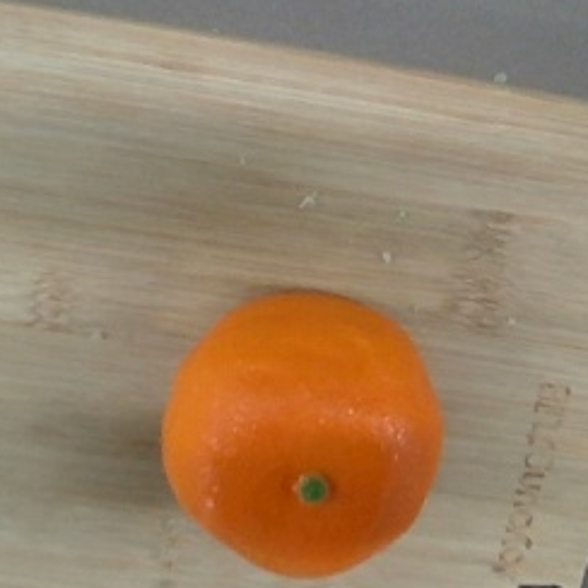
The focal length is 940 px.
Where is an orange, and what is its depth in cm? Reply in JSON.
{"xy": [302, 434], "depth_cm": 22.5}
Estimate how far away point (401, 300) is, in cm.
27.5
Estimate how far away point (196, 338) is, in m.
0.28
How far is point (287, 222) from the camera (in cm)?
26.8
